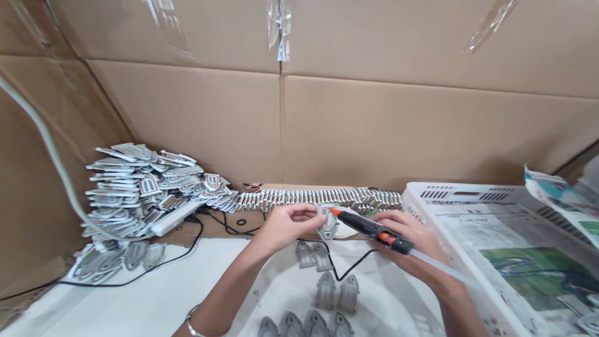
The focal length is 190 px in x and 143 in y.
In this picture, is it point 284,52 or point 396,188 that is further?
point 396,188

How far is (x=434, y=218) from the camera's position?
0.385 meters

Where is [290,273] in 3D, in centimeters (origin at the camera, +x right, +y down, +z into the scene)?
(-1.7, 29.5, 39.9)

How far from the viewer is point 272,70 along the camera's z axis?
14.42 inches

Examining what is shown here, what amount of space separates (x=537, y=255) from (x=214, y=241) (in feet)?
2.428

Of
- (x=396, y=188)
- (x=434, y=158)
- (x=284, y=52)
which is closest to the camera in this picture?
(x=284, y=52)

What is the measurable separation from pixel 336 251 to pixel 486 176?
553 millimetres

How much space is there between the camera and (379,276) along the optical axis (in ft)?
1.296

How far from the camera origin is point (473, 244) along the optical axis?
40.4cm

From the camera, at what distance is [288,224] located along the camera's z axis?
10.50 inches

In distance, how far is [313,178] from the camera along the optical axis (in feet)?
1.839

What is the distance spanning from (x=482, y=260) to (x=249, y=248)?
0.485m

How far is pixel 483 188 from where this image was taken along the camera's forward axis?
1.683 ft

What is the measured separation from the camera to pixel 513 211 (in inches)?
20.15

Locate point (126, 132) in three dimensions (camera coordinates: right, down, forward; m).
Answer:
(-0.391, -0.107, 0.473)

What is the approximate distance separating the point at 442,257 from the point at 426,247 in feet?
0.110

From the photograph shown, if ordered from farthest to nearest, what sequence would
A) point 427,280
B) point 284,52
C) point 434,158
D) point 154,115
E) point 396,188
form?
point 396,188 > point 434,158 > point 154,115 > point 284,52 > point 427,280

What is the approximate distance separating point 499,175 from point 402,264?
0.602m

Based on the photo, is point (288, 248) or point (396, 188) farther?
point (396, 188)

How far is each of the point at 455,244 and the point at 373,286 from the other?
0.197 m

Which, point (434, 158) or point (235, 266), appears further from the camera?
point (434, 158)

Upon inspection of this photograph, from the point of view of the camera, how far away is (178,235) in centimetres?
48.7

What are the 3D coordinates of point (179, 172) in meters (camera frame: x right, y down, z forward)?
(-0.278, 0.012, 0.473)
